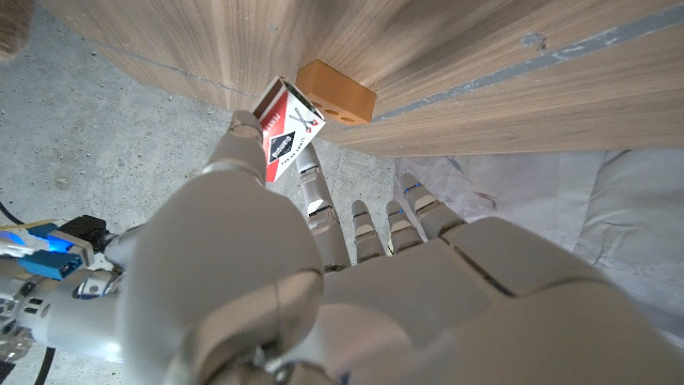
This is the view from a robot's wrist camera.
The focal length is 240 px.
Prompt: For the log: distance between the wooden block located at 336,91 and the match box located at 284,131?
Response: 18.8cm

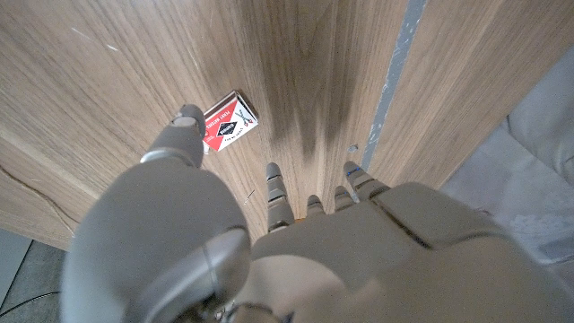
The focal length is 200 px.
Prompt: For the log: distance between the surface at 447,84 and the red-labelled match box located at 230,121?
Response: 26.8cm

